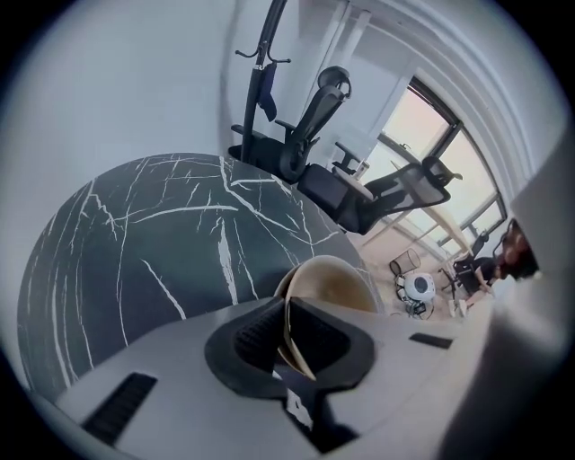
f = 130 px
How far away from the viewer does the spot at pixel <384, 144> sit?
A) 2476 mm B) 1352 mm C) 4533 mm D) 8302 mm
B
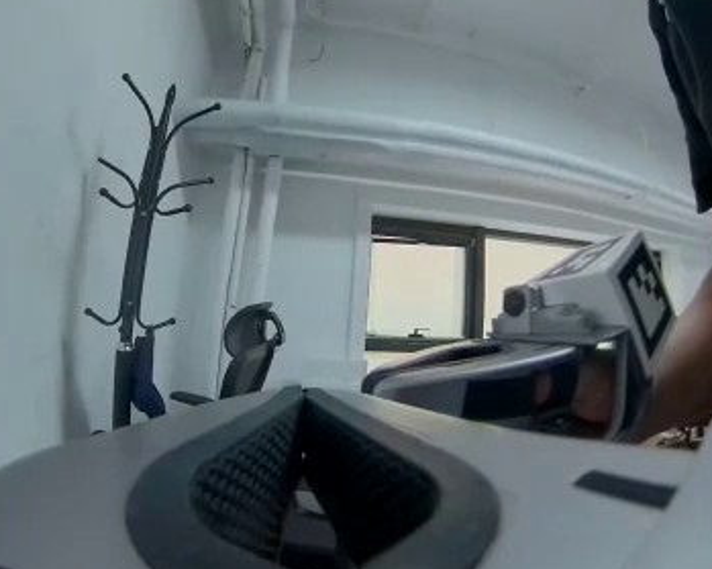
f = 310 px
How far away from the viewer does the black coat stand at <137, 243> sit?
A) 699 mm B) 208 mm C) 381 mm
A
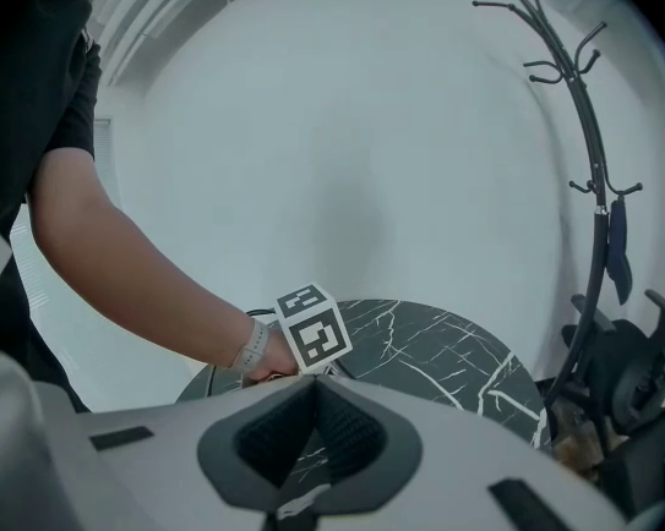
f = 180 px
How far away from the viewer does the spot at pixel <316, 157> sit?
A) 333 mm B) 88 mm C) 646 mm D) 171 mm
C
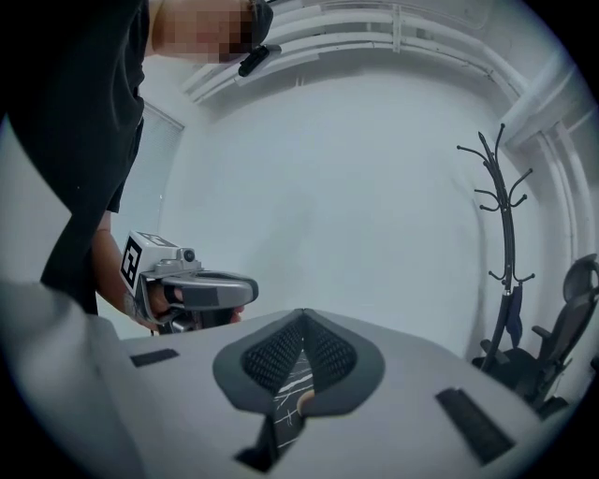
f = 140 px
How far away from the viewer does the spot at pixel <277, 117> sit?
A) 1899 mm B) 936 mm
B
